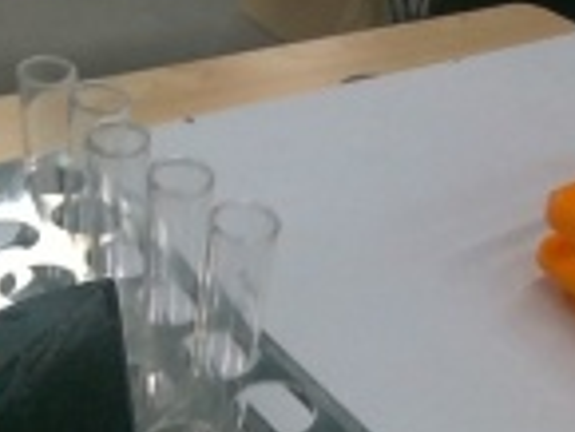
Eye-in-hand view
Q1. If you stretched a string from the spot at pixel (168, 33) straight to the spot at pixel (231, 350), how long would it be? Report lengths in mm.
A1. ~2164 mm

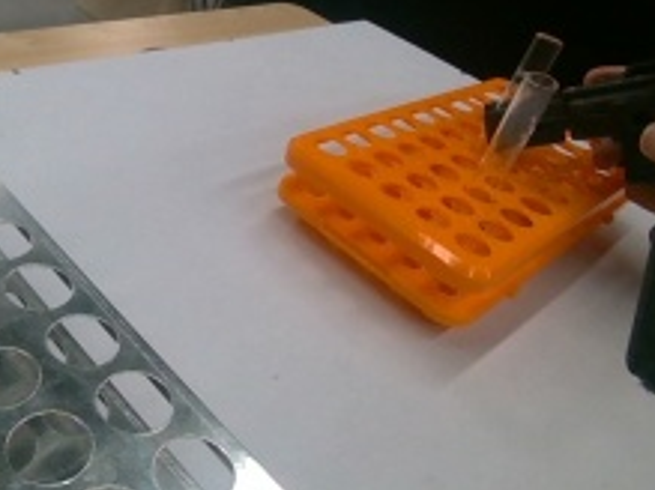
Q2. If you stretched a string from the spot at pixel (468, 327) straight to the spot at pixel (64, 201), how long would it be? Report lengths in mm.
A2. ~215 mm

